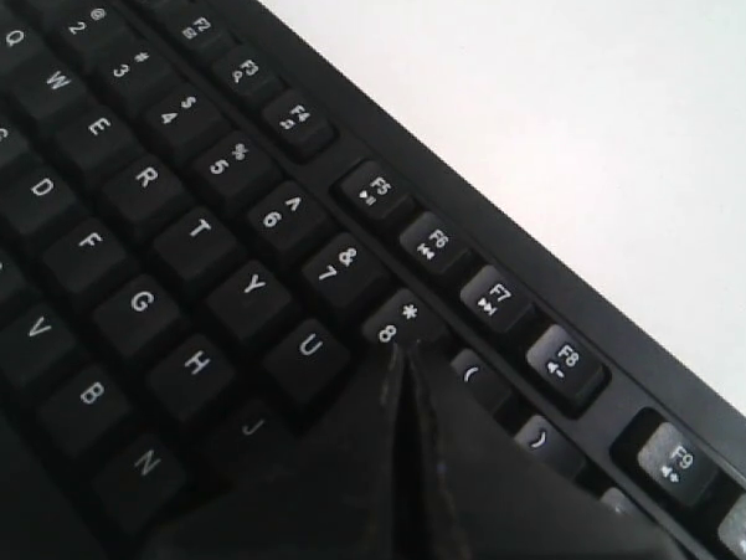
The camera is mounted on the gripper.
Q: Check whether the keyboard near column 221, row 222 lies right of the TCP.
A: no
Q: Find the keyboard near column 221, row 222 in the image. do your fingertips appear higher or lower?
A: The fingertips are lower in the image.
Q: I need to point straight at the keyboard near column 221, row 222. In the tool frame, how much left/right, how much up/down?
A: Go 4.1 cm left and 3.0 cm up.
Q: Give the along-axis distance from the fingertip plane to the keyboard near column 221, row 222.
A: 3.4 cm in the pointing direction.
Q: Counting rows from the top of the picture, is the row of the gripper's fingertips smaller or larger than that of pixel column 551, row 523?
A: The row number is smaller for the gripper's fingertips.
